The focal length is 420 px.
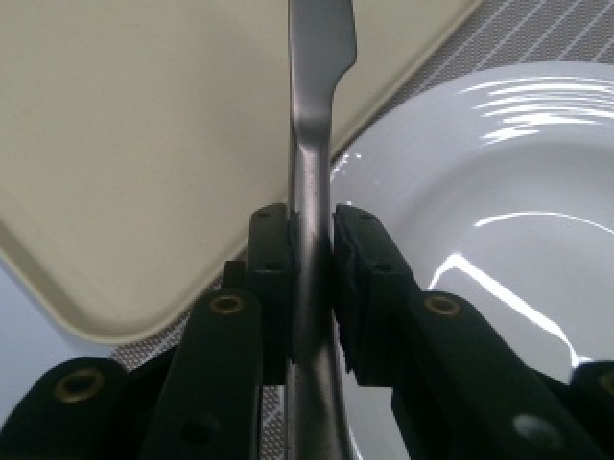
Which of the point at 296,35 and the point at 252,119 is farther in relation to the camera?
the point at 252,119

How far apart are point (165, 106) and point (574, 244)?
0.617ft

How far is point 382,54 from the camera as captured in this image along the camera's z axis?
207 mm

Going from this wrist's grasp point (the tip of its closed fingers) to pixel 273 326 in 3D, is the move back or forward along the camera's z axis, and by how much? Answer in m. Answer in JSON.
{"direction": "back", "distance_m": 0.036}

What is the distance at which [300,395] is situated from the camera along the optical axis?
86mm

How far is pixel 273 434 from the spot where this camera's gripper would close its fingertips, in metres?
0.08

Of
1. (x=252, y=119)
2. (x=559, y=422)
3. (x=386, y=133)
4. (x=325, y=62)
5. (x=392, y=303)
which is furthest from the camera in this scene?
(x=252, y=119)

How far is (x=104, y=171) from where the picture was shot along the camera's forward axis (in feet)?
0.61

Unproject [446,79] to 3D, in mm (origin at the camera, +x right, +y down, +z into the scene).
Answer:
(66, -73, 205)

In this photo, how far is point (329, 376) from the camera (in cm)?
8.8

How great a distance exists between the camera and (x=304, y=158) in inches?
3.86

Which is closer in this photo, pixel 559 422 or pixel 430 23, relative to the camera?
pixel 559 422

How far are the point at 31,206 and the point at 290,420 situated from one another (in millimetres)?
161

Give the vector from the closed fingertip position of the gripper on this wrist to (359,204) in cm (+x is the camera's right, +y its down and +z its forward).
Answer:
(1.8, -1.6, 3.9)

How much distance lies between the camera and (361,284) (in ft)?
0.26

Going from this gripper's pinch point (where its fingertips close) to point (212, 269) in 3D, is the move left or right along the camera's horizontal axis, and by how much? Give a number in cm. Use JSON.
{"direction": "left", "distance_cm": 4.1}

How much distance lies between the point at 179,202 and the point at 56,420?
141mm

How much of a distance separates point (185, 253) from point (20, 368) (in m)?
0.08

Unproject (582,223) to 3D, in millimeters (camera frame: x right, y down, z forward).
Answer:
(111, -3, 176)

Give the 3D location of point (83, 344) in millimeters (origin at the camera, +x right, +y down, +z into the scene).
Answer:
(-93, 47, 166)

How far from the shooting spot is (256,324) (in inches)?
2.53

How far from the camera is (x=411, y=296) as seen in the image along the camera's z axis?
2.84 inches

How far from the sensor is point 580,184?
174 mm

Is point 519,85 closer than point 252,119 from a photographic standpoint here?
Yes

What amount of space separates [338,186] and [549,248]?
0.09 meters

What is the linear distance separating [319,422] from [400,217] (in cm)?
9.1

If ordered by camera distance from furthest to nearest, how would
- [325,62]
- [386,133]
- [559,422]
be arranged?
[386,133] → [325,62] → [559,422]
